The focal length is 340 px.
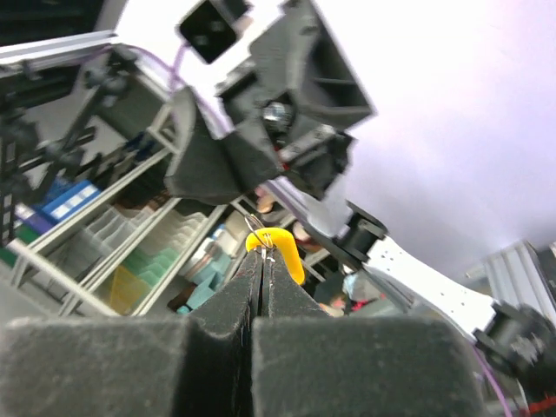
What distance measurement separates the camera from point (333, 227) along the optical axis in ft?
1.812

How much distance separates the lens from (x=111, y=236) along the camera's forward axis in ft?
6.789

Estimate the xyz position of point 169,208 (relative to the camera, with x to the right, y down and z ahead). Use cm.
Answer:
(-78.5, -1.6, 242.0)

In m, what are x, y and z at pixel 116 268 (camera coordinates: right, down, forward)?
(-0.961, 0.339, 1.993)

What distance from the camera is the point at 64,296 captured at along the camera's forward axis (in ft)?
6.456

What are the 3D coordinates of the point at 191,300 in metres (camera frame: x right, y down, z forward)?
(-0.592, 0.598, 2.269)

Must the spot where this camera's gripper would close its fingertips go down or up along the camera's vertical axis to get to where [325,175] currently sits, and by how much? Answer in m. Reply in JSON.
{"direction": "up", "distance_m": 0.060}

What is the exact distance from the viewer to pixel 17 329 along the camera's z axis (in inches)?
1.30

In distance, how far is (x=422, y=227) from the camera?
75.3 cm

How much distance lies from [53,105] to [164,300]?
6.252 ft

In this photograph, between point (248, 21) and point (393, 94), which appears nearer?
point (248, 21)

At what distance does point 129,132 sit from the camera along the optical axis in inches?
114.15

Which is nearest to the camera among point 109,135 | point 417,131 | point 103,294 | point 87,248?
point 417,131

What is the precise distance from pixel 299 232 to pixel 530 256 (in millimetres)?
2003

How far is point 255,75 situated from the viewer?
0.271 meters

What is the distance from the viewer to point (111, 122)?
2.880 meters

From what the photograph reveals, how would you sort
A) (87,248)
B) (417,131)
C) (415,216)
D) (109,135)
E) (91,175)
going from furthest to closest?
(109,135) → (91,175) → (87,248) → (415,216) → (417,131)

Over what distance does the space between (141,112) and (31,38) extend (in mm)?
835

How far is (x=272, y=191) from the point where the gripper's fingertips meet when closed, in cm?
63.2

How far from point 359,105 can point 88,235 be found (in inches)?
84.85

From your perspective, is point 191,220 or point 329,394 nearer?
point 329,394

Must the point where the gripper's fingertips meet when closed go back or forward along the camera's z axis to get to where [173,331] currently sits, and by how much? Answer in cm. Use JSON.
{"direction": "back", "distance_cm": 11.3}

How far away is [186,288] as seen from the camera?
2426 millimetres

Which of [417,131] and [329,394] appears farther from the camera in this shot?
[417,131]

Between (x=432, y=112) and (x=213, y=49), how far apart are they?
0.470 m

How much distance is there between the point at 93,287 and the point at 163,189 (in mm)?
959

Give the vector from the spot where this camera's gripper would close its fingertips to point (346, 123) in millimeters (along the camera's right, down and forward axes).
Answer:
(47, -74, 64)
